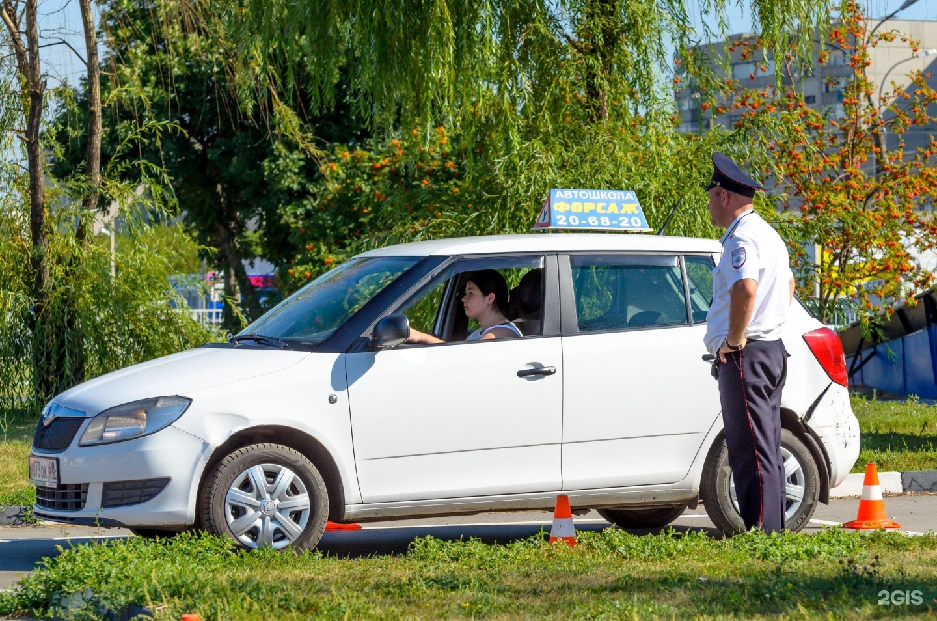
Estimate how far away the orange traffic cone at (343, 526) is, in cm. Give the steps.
Edges: (325, 527), (362, 527)
True size ≈ 24.5 cm
Size in the image = 362 - 325 = 37 px
Focal length ≈ 2250 px
Depth = focal length · true size / size in the image = 2250 · 24.5 / 37 = 1489.9 cm
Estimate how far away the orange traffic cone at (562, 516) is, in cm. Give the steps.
Edges: (566, 494), (562, 540)
True size ≈ 23.5 cm
Size in the image = √((566 - 562)² + (540 - 494)²) = 46 px
Depth = focal length · true size / size in the image = 2250 · 23.5 / 46 = 1149.5 cm
